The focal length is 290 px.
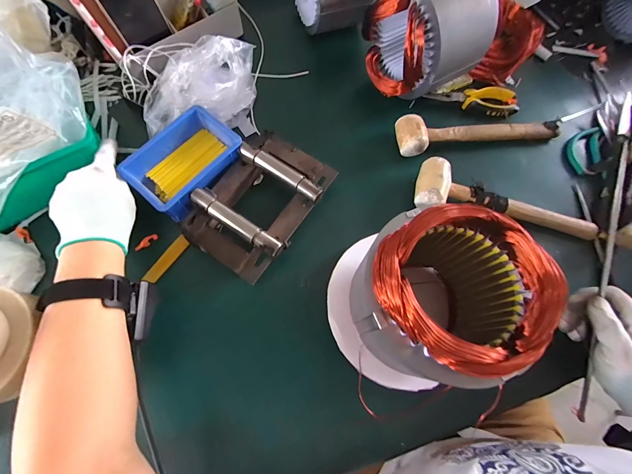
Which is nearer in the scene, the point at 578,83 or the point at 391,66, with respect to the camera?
the point at 391,66

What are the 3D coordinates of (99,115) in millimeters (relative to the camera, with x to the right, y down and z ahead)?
(-354, -200, 477)

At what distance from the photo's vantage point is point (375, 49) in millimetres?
488

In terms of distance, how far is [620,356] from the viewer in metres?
0.309

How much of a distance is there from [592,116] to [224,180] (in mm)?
640

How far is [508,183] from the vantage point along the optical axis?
494 millimetres

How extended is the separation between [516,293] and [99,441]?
360 mm

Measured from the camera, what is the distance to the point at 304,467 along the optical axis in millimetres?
323

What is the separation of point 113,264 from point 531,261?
40.3cm

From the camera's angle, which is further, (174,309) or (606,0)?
(606,0)

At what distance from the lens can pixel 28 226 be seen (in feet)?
1.366

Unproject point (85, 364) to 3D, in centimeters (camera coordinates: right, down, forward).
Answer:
(-19.7, 10.9, 24.9)

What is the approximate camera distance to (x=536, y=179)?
490 mm

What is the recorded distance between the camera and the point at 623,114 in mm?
504

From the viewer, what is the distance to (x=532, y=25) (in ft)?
1.679

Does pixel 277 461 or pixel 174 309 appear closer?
pixel 277 461

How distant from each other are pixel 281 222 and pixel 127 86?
0.345 metres

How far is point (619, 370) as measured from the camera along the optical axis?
31.0 centimetres

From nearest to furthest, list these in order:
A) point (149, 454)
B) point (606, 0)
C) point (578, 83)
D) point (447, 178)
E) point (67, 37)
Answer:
point (149, 454) → point (447, 178) → point (67, 37) → point (578, 83) → point (606, 0)

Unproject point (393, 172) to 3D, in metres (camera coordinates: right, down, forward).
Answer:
(0.128, -0.106, 0.477)

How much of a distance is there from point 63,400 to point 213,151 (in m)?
0.339

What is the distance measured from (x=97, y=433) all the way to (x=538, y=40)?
2.772 feet

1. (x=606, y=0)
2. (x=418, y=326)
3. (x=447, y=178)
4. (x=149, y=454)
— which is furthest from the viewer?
(x=606, y=0)
